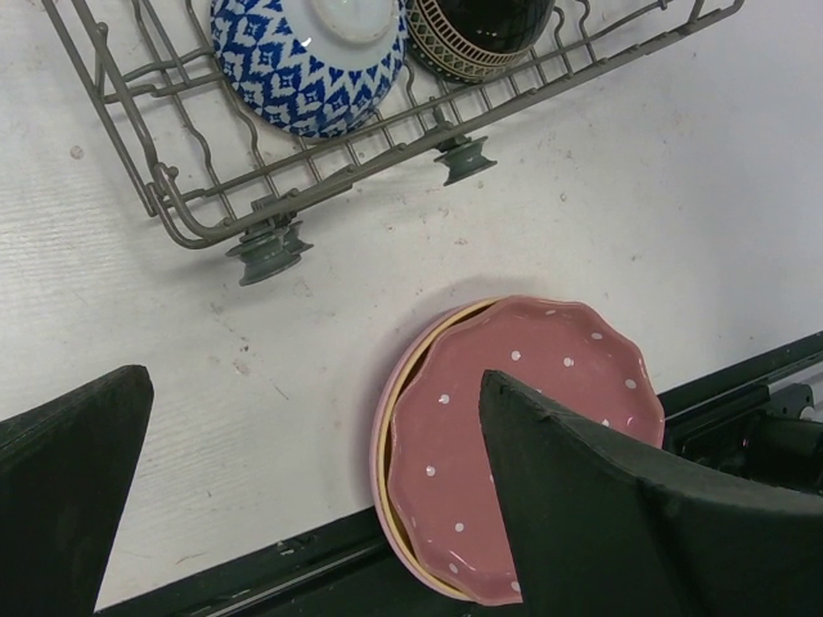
<question>Along the viewing direction, how far away is the patterned bowl at x=306, y=52? In centimeters, please. Tell me briefly.</question>
<answer>Approximately 27.8 centimeters.</answer>
<question>Should the jaws be shifted right to match up with the patterned bowl at x=306, y=52? (yes/no)</question>
<answer>No</answer>
<question>Does the rack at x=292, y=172 lie left or right of the jaws? Answer in a sentence.</question>
<answer>That's left.</answer>
<question>How much lateral travel brings the tool tip in line with the dark pink plate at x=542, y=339? In centimeters, please. Tell me briefly.</question>
<answer>14.0 centimeters right, approximately.</answer>
